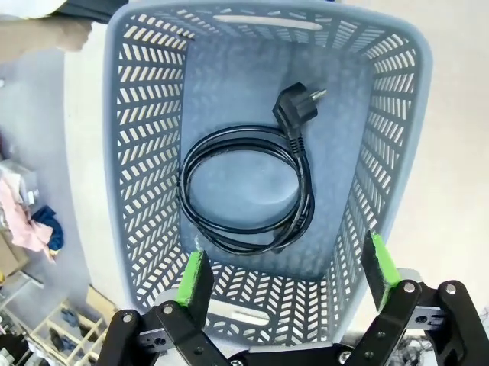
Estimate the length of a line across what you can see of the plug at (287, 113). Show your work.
Physical size ≈ 3.4 cm
Endpoints: (273, 108), (307, 121)
Apparent size = √((307 - 273)² + (121 - 108)²) = 36 px
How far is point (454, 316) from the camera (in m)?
0.070
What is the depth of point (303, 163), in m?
0.280
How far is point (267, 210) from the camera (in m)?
0.328
